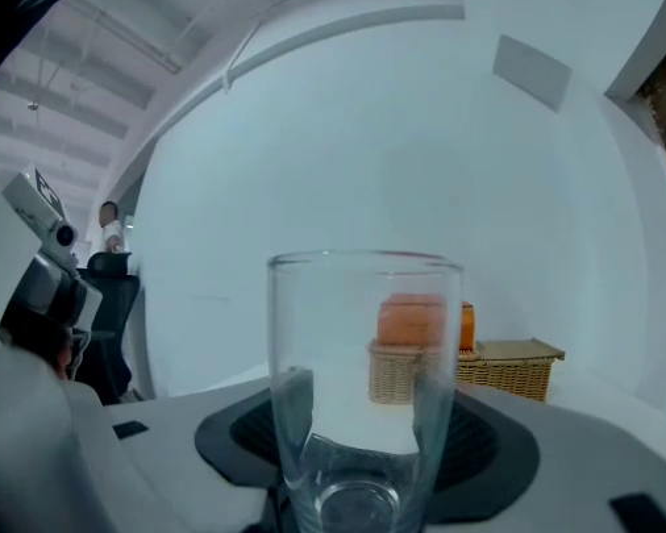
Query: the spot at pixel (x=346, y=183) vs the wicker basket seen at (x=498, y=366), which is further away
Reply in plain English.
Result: The spot at pixel (x=346, y=183), I'd say.
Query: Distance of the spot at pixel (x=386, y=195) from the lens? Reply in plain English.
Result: Somewhere near 42.6 centimeters.
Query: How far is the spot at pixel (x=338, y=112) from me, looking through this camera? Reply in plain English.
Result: It's roughly 51.7 centimeters from the lens.
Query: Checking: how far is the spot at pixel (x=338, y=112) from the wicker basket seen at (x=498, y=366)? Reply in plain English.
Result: They're about 71.9 centimeters apart.
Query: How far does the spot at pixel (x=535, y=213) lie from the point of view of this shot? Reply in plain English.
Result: Looks like 28.5 centimeters.
